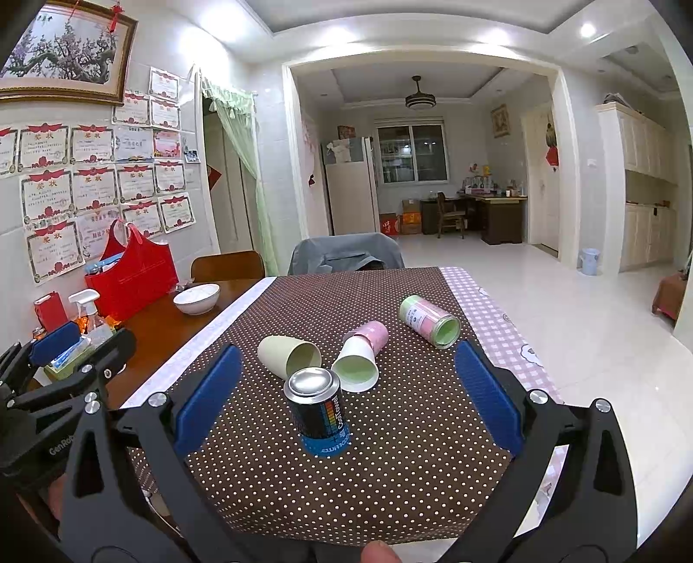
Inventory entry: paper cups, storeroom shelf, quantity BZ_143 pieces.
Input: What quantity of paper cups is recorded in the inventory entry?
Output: BZ_143 pieces
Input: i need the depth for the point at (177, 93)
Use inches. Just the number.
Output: 45.4
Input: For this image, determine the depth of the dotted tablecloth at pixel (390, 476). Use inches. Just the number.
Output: 9.1
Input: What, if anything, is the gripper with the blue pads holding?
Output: Nothing
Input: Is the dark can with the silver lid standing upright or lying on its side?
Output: Standing upright
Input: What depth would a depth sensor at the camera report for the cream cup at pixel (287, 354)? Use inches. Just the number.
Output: 15.4
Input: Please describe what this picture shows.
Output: The picture shows a gripper with blue-padded jaws in front of a table covered with a dotted brown cloth, on which several cups and cylindrical containers rest, in a home with certificates on the wall.
